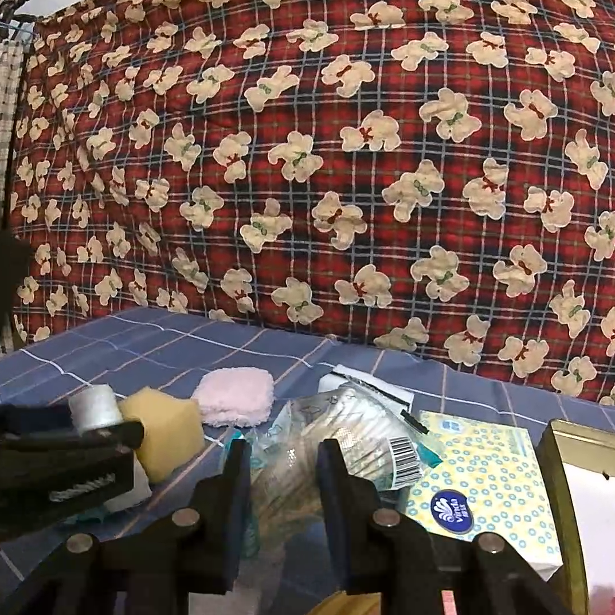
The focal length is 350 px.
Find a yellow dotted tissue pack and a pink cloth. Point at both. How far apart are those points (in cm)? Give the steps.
Yellow dotted tissue pack: at (485, 485), depth ≈ 16.2 cm
Pink cloth: at (237, 397), depth ≈ 29.0 cm
Offset across the image ≈ 15.4 cm
Depth offset = 29.0 − 16.2 = 12.8 cm
Straight-line distance = √(offset across the image² + depth offset²) = √(15.4² + 12.8²) = 20.0 cm
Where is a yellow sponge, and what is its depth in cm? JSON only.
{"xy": [173, 435], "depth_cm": 23.6}
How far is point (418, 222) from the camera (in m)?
0.386
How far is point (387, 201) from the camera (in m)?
0.388
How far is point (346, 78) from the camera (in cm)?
33.9
